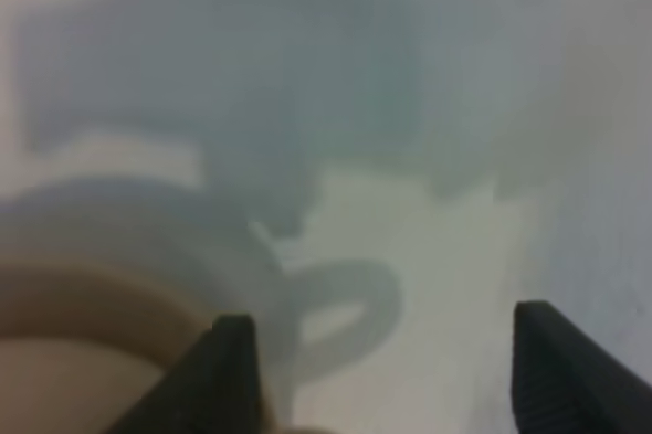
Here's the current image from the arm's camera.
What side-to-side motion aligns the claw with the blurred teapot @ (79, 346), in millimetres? 69 millimetres to the left, more or less.
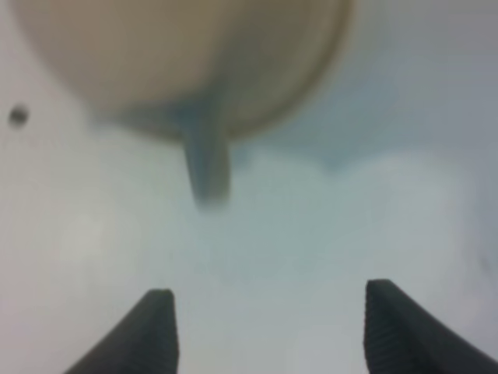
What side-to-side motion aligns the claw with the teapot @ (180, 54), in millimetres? 28 millimetres to the left, more or less.
